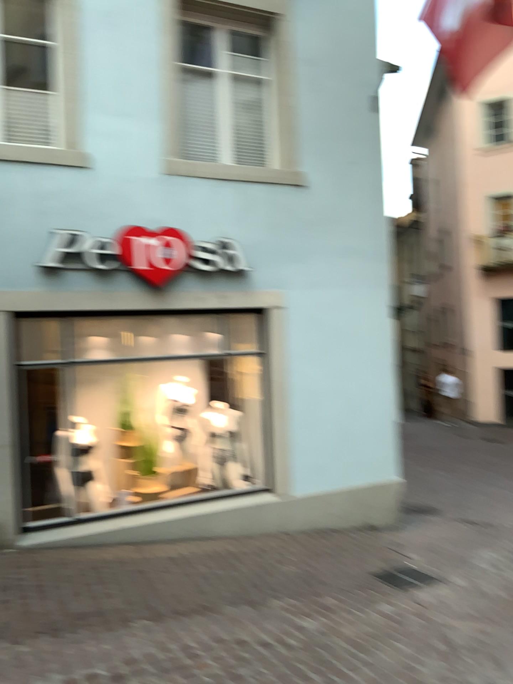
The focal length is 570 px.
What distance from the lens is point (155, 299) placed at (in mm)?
4902

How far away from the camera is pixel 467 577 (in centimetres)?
468

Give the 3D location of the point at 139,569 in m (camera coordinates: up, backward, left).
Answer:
(-1.74, -4.24, 0.87)

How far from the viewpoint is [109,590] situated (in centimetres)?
382

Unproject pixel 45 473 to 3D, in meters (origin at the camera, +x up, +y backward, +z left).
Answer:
(-1.14, -4.69, 1.73)

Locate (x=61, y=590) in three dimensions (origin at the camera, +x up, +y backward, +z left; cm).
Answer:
(-168, -375, 127)

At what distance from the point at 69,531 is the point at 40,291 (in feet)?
6.56

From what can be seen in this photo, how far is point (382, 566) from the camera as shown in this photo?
482 cm

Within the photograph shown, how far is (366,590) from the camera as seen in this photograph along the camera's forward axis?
4.24 metres

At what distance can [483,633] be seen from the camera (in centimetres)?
363

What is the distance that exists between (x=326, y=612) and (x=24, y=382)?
9.37 ft

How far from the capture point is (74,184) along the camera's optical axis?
4.78 m

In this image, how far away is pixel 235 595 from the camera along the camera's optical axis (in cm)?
393

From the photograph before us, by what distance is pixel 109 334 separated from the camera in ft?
16.3
